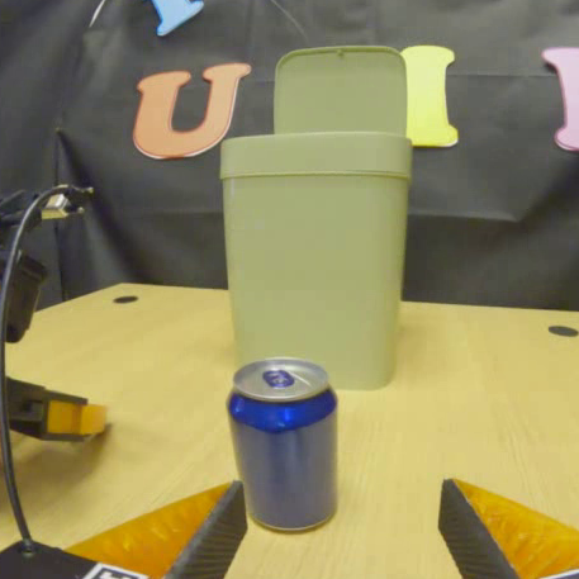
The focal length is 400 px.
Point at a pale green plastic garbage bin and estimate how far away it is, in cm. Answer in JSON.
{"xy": [314, 184], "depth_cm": 36.8}
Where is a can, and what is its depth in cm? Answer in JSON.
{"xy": [280, 399], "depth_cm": 20.9}
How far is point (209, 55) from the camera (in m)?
0.790
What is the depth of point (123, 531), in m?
0.095
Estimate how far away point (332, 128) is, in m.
0.516
